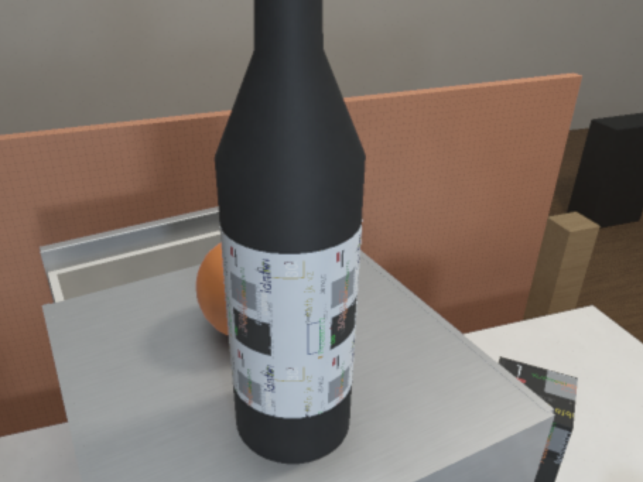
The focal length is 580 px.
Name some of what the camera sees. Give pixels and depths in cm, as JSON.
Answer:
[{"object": "bottle", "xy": [290, 209], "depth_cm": 26.4}]

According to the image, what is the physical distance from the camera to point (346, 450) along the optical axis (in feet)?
1.184

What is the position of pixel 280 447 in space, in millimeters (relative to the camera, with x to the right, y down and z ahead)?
(-25, 124, 343)

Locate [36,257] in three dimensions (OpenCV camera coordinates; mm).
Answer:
(-405, 24, 789)

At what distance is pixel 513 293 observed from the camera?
1.170 metres

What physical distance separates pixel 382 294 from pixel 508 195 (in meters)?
0.611

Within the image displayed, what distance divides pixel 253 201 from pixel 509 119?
794mm

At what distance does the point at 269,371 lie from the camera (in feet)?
1.032

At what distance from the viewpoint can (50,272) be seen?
23.24 inches

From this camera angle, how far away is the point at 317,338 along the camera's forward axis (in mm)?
305

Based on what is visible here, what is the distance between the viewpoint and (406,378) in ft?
1.375

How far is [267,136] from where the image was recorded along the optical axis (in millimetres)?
256

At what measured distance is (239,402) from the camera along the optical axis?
0.347 meters
